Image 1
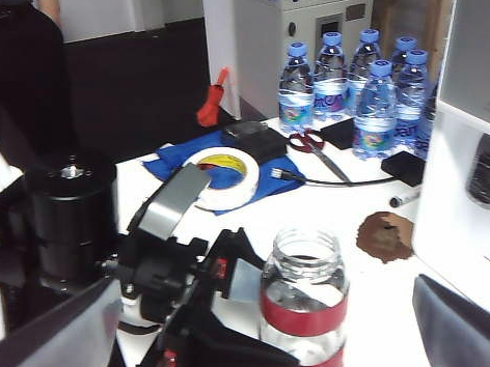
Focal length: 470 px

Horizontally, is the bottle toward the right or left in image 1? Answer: Right.
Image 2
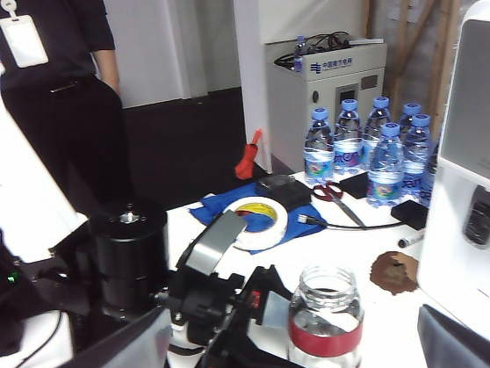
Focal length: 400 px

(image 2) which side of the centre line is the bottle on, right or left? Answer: Right.
